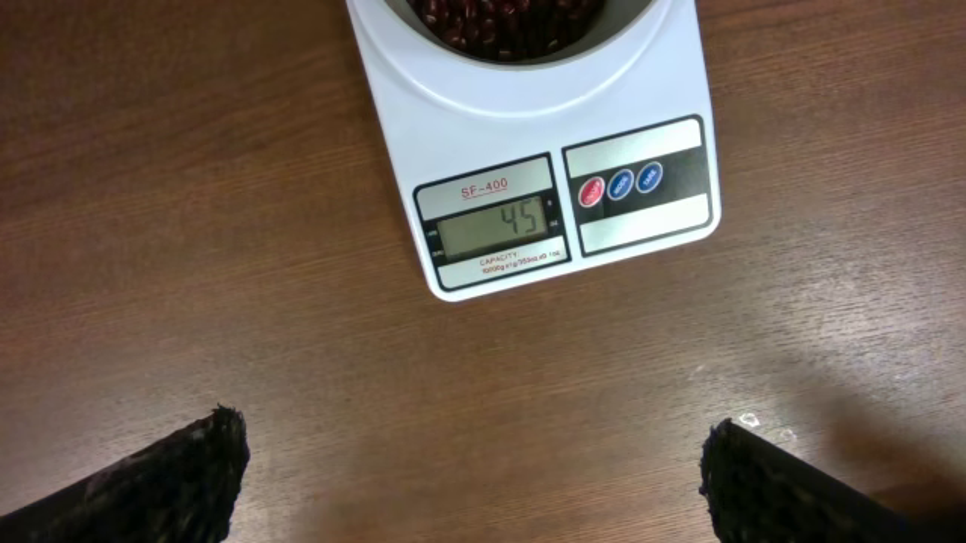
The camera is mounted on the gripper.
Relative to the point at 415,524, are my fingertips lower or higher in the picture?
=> higher
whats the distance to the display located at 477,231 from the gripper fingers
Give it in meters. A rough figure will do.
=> 0.16 meters
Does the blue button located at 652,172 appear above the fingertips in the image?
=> yes
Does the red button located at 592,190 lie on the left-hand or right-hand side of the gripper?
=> right
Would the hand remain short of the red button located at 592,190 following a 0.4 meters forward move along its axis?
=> no
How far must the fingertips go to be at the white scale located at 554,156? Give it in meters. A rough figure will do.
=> 0.17 meters
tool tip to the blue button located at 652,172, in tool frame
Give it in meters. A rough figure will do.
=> 0.08 meters right, 0.01 meters up, 0.16 meters forward
